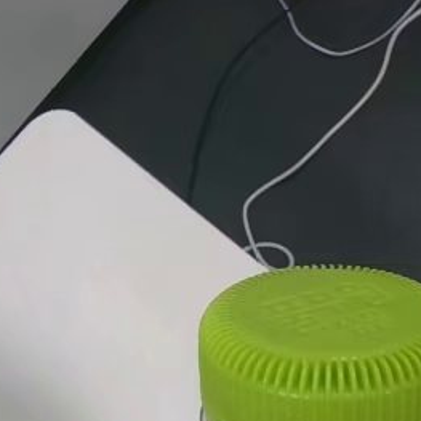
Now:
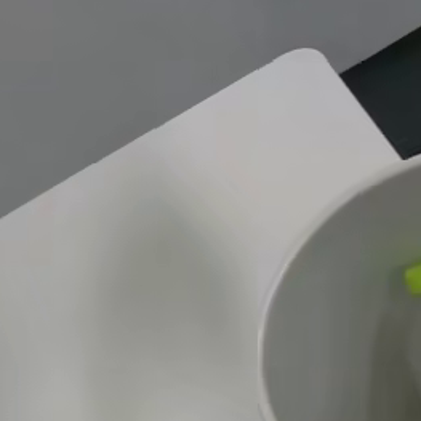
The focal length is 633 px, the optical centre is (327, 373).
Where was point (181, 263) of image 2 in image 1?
out of view
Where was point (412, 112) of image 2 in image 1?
[179, 76]
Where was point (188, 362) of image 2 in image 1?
out of view
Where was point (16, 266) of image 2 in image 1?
out of view
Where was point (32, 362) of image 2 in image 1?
out of view
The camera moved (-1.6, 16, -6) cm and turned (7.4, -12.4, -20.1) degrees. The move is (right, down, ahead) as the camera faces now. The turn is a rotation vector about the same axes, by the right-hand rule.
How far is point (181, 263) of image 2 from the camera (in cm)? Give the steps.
Match in image 1: out of view, so can't triangulate
Estimated depth ≈ 67.8 cm
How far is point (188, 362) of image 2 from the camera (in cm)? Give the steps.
Match in image 1: out of view, so can't triangulate
Estimated depth ≈ 61.4 cm
